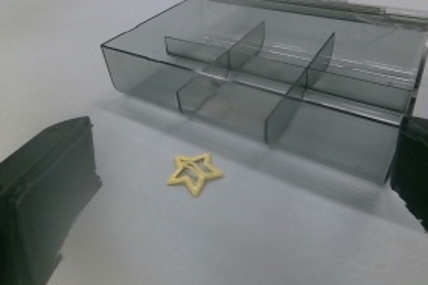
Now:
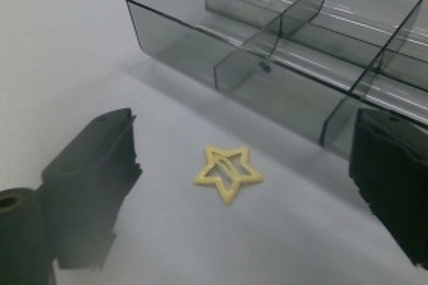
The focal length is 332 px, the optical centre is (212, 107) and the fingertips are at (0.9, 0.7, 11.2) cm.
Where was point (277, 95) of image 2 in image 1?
[231, 109]
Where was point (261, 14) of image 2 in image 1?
[213, 53]
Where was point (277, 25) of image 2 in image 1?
[226, 58]
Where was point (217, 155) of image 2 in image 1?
[185, 161]
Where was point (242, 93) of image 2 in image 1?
[203, 112]
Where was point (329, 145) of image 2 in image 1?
[275, 142]
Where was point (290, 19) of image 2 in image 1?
[236, 54]
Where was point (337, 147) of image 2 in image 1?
[281, 143]
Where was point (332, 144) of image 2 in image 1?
[277, 141]
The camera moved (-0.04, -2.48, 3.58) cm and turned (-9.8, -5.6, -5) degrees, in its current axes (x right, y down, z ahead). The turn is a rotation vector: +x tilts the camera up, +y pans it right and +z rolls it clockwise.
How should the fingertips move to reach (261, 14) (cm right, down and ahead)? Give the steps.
Match in image 1: (213, 53)
Lens distortion: small
With the camera's turn undone = (213, 53) rotated by (9.8, 5.6, 5) degrees = (254, -6)
Shift in y = -6 - 14 = -20 px
Pixels from centre = -6 - 107 = -113 px
Depth = (focal length * move down - pixels from centre * move ahead) / shift = (332 * (-2.48) - (-113) * 3.58) / (-20) = (-823.36 - (-404.54)) / (-20) = -418.82 / (-20) = 20.9 cm
Right of the camera = (x - centre x) * depth / focal length = (261 - 212) * 20.9 / 332 = 3.1 cm
Down from the camera = (y - centre y) * depth / focal length = (14 - 107) * 20.9 / 332 = -5.9 cm
From the fingertips = (right, down, depth) - fingertips = (3.1, -5.9, 20.9) - (0.9, 0.7, 11.2) = (2.2, -6.6, 9.7) cm
Between the fingers? no
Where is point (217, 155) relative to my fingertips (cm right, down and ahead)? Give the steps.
Match in image 1: (185, 161)
Lens distortion: small
With the camera's turn undone = (185, 161) rotated by (9.8, 5.6, 5) degrees = (216, 103)
Shift in y = 103 - 155 = -52 px
Pixels from centre = 103 - 107 = -4 px
Depth = (focal length * move down - pixels from centre * move ahead) / shift = (332 * (-2.48) - (-4) * 3.58) / (-52) = (-823.36 - (-14.32)) / (-52) = -809.04 / (-52) = 15.6 cm
Right of the camera = (x - centre x) * depth / focal length = (217 - 212) * 15.6 / 332 = 0.2 cm
Down from the camera = (y - centre y) * depth / focal length = (155 - 107) * 15.6 / 332 = 2.3 cm
From the fingertips = (right, down, depth) - fingertips = (0.2, 2.3, 15.6) - (0.9, 0.7, 11.2) = (-0.7, 1.6, 4.4) cm
Between the fingers? no
